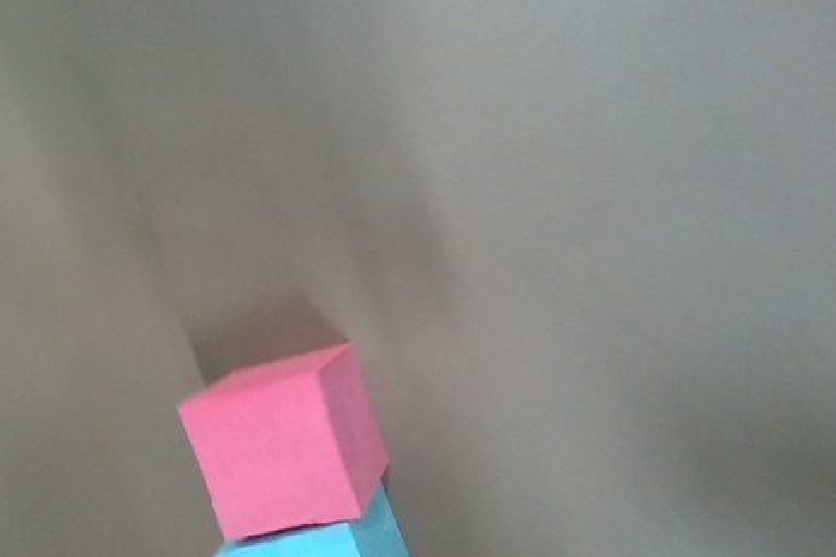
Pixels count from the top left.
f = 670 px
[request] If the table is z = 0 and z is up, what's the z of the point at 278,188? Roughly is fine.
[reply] It's 0 millimetres up.
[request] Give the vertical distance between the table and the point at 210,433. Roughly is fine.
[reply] It's 59 millimetres up.
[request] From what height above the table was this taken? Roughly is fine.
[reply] It's 289 millimetres up.
